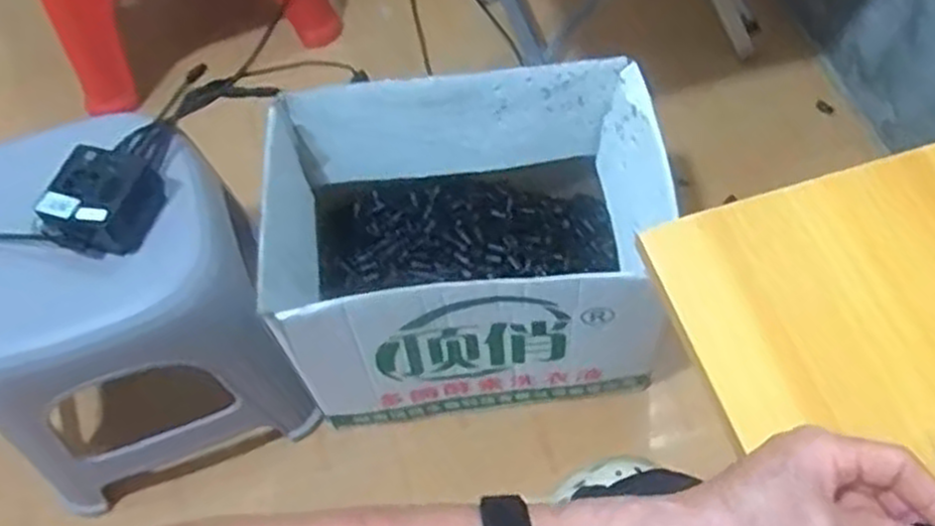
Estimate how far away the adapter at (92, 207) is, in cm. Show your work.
Edge pixels: (37, 202), (166, 201)
Actual size ≈ 11.6 cm
Size in pixels = sqrt((166 - 37)^2 + (202 - 201)^2) = 129 px
Focal length ≈ 810 px
Depth = focal length * actual size / size in pixels = 810 * 11.6 / 129 = 72.8 cm
